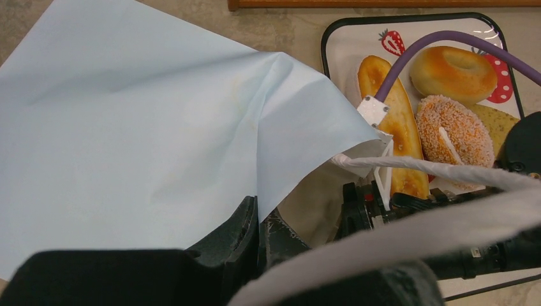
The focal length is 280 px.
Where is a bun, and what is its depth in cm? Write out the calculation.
Location: (452, 72)
Endpoints: (412, 64), (496, 85)
Size in pixels = √((496 - 412)² + (85 - 64)²) = 87 px
Actual size ≈ 9.8 cm
Depth = focal length · actual size / size in pixels = 280 · 9.8 / 87 = 31.5 cm
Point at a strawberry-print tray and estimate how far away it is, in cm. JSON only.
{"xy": [357, 37], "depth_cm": 35.5}
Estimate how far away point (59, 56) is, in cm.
26.7
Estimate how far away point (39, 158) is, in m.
0.252
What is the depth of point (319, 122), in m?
0.150
